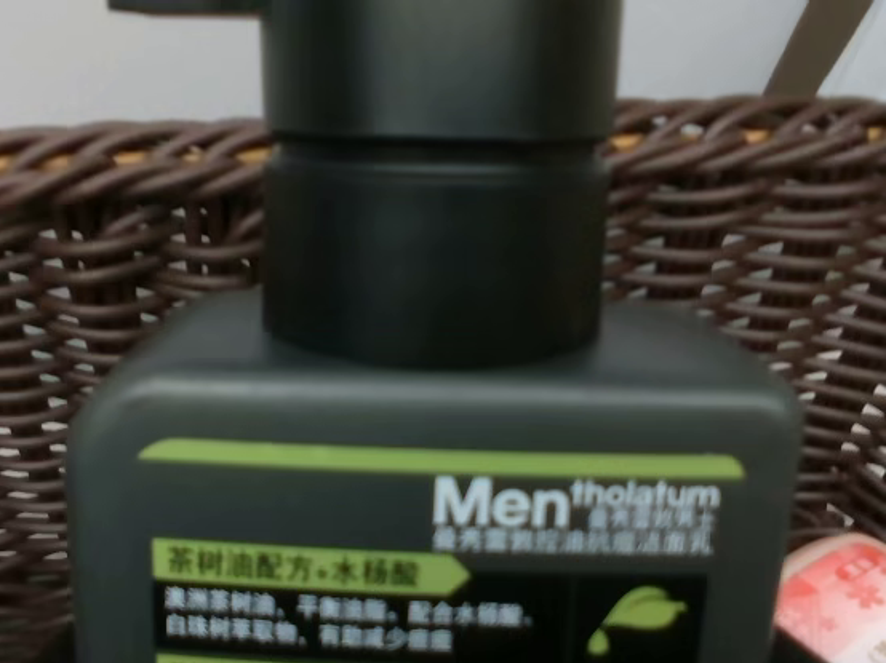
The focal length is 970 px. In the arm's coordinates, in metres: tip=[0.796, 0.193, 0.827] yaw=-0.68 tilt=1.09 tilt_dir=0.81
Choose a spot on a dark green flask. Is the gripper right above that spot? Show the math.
Dark green flask: at (431, 529)
Going straight down, the gripper lands at: (408, 623)
Offset right in the image ~ -0.007 m (measured in the arm's xy plane; from this camera angle, the point appears right of the landing spot)
Offset up in the image ~ -0.017 m (measured in the arm's xy plane; from this camera angle, the point appears above the landing spot)
Image right, in the arm's axes = (cos(yaw), sin(yaw)) = (cos(-0.68), sin(-0.68)) = (0.778, -0.629)
Image up, in the arm's axes = (-sin(yaw), cos(yaw)) = (0.629, 0.778)
Move = offset right * image right + offset up * image up = -0.007 * (0.778, -0.629) + (-0.017) * (0.629, 0.778) = (-0.016, -0.009) m
Goal = tip + move = (0.796, 0.193) + (-0.016, -0.009) = (0.780, 0.184) m
Distance to move = sqrt((-0.016)**2 + (-0.009)**2) = 0.018 m
Lined up (within 0.02 m)? 0.018 < 0.02, so yes
